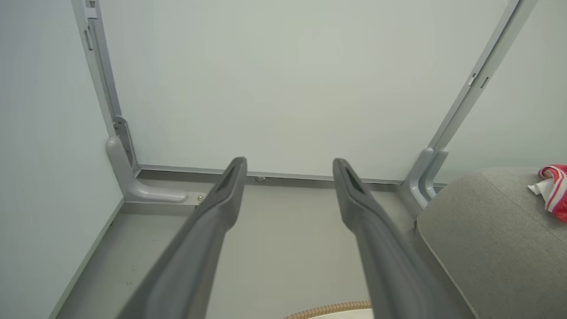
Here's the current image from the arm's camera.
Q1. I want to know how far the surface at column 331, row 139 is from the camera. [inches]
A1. Roughly 25.2 inches from the viewpoint.

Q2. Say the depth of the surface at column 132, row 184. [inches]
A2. About 19.6 inches.

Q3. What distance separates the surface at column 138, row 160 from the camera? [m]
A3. Somewhere near 0.600 metres.

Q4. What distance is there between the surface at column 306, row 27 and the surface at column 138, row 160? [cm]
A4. Around 55.8 centimetres, point to point.

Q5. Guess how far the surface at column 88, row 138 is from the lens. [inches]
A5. Close to 14.7 inches.

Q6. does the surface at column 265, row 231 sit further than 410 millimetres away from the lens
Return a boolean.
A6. true

